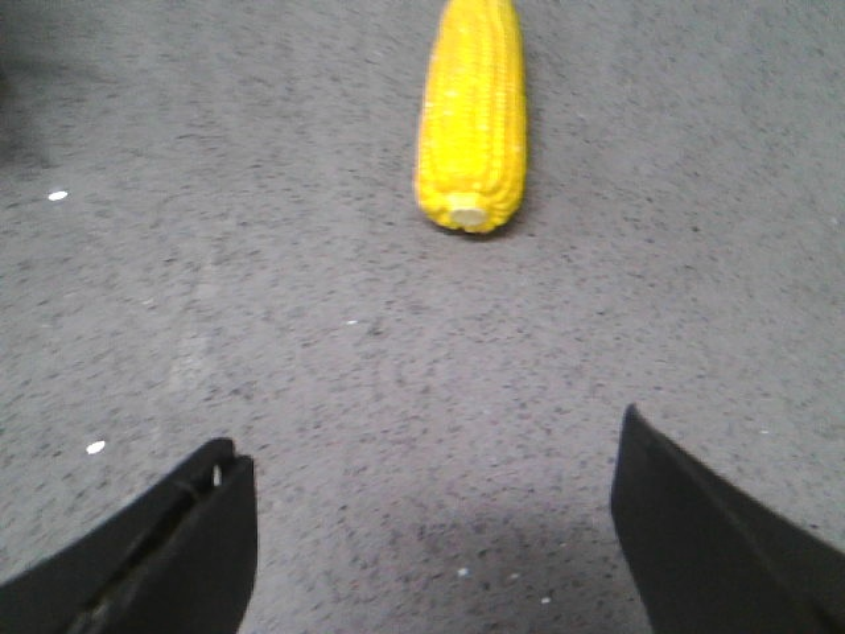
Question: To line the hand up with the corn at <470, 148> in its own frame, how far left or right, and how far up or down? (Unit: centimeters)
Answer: 1.9 cm to the right and 3.3 cm up

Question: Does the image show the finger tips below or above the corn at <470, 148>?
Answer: below

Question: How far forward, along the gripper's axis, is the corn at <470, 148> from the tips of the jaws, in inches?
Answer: 7.8 in

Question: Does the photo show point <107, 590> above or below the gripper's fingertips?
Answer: below

